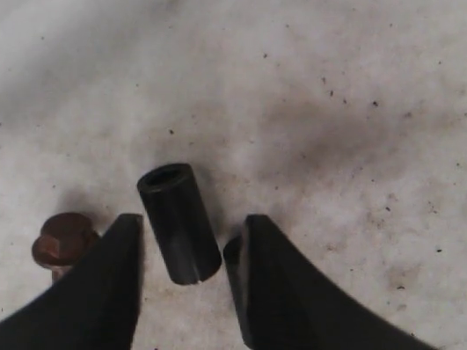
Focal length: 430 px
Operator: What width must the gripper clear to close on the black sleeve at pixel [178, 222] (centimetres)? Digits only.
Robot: 1.7
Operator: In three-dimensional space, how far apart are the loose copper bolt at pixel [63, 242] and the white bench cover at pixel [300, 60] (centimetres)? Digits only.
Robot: 9.0
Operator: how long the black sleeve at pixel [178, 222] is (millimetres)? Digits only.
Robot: 37
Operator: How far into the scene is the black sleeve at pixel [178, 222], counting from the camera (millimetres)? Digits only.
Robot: 129
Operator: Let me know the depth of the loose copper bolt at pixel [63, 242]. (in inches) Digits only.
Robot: 5.1
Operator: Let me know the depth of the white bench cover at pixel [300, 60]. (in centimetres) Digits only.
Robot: 13.5
